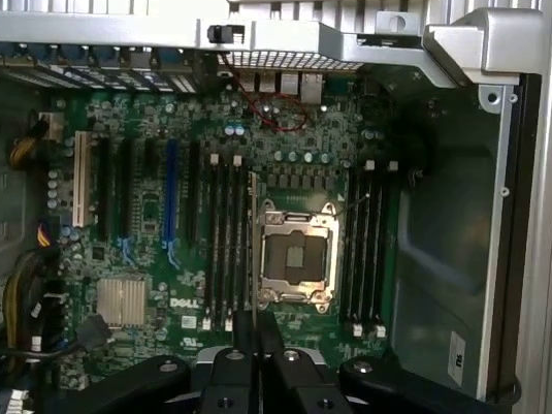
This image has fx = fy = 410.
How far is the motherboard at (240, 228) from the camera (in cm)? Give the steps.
Real span ≈ 30.8 cm
Edges: (59, 241), (396, 218)
Span in the image = √((396 − 59)² + (241 − 218)²) = 338 px
Depth = focal length × real span / span in the image = 410 × 30.8 / 338 = 37.4 cm
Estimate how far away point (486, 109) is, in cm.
21.8
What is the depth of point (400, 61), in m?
0.230
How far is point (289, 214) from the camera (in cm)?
36.8
